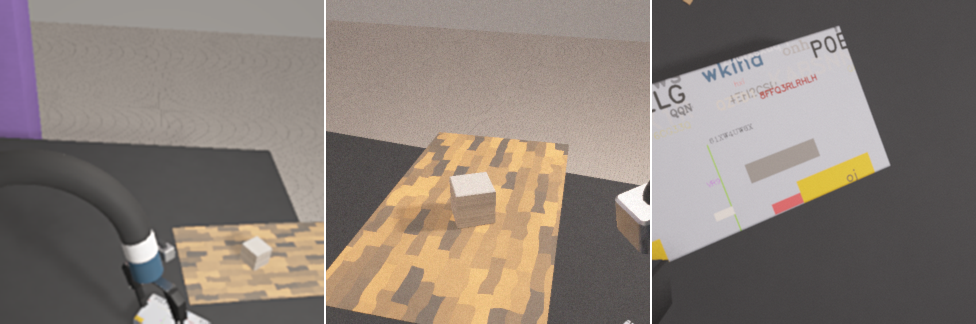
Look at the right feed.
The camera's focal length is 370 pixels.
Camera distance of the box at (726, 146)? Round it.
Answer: Somewhere near 18 cm.
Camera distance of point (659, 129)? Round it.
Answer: Somewhere near 17 cm.
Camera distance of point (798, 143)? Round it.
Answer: Somewhere near 19 cm.
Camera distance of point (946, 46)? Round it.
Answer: Somewhere near 26 cm.
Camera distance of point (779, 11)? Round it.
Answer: Somewhere near 22 cm.
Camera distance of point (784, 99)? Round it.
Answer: Somewhere near 19 cm.
